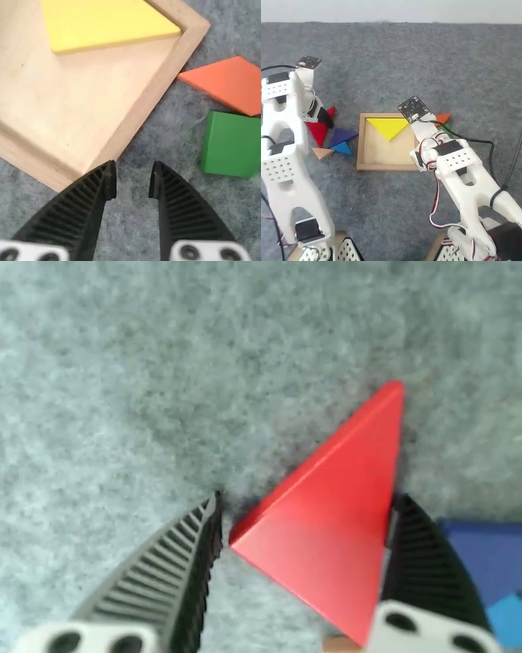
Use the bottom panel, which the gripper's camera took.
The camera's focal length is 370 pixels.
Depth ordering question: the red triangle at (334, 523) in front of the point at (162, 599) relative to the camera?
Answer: No.
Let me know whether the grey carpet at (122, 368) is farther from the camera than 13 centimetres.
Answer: No.
